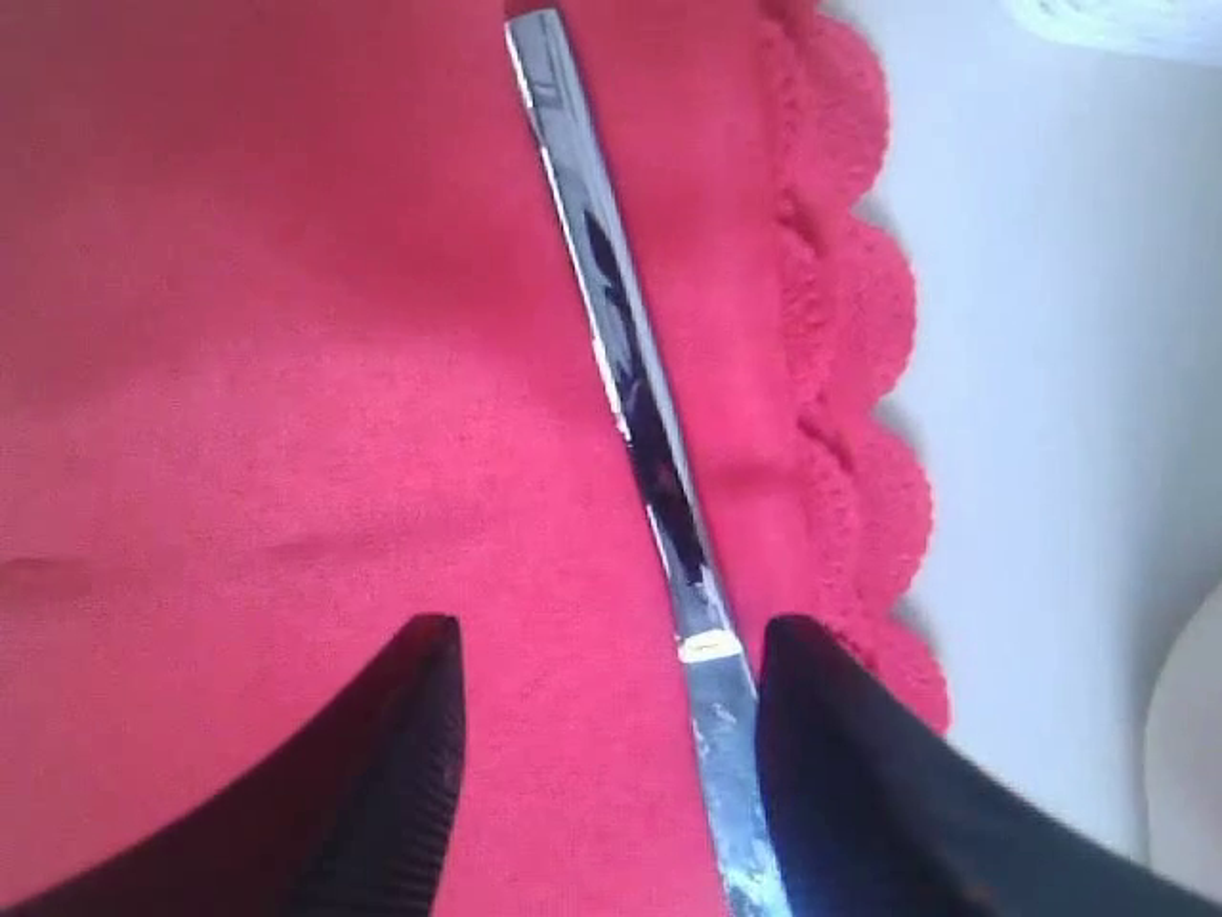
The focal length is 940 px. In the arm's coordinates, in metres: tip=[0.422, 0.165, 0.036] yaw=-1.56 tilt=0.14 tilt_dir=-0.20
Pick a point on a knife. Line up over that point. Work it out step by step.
Knife: pixel (638, 413)
Going straight down, the gripper lands at: (603, 549)
Offset right in the picture ~ 0.006 m
Offset up in the picture ~ 0.026 m
Picture right, in the arm's axes = (cos(yaw), sin(yaw)) = (cos(-1.56), sin(-1.56)) = (0.011, -1.000)
Picture up, in the arm's axes = (-sin(yaw), cos(yaw)) = (1.000, 0.011)
Move = offset right * picture right + offset up * picture up = 0.006 * (0.011, -1.000) + 0.026 * (1.000, 0.011) = (0.026, -0.006) m
Goal = tip + move = (0.422, 0.165) + (0.026, -0.006) = (0.448, 0.159) m
Distance to move = sqrt(0.026**2 + (-0.006)**2) = 0.027 m
Lined up before moving (within 0.02 m)? 0.027 >= 0.02, so no
